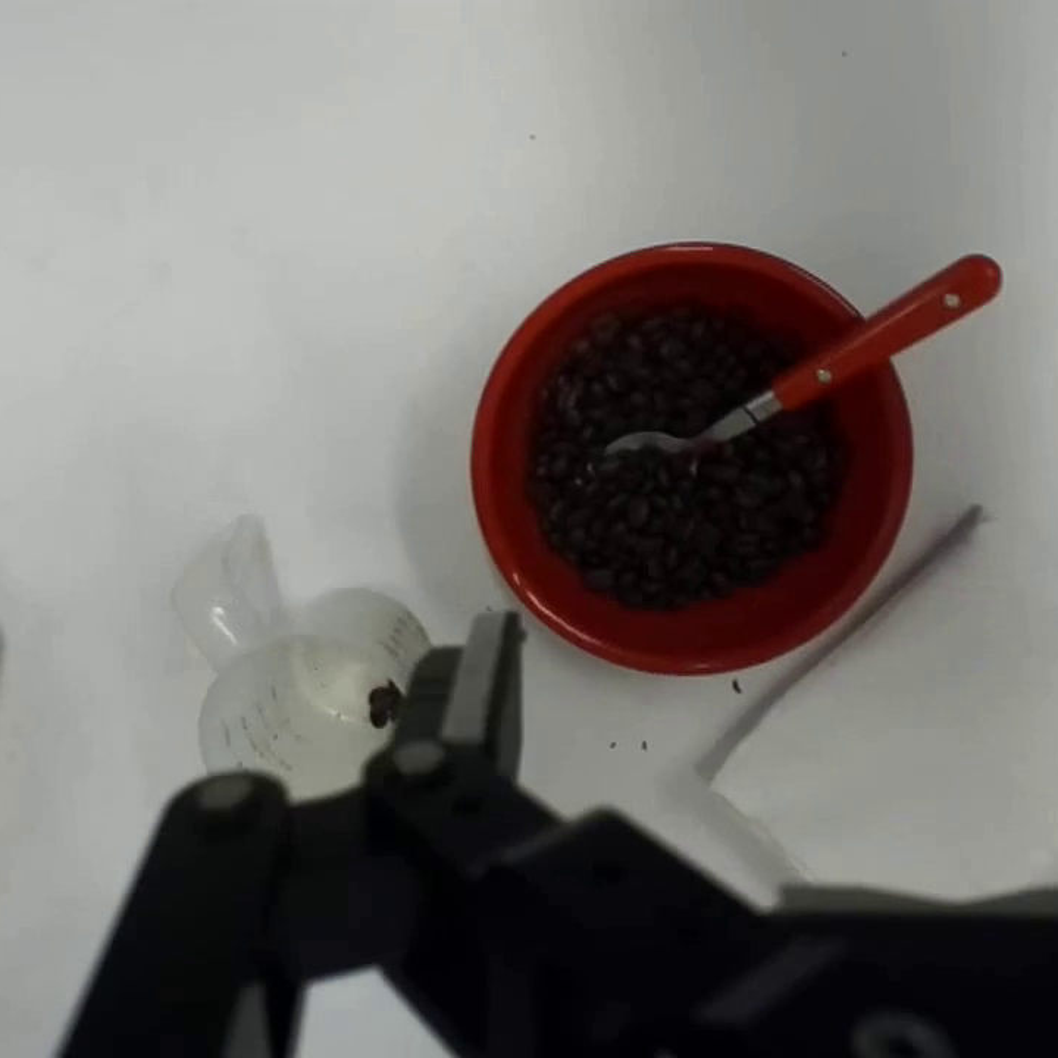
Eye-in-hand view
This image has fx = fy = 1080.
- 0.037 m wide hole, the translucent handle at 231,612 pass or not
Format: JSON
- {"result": false}
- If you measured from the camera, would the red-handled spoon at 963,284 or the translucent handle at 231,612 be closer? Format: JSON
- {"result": "red-handled spoon"}
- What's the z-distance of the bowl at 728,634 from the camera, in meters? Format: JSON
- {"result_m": 0.426}
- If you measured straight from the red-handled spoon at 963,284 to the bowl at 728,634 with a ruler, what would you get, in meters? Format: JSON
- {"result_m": 0.158}
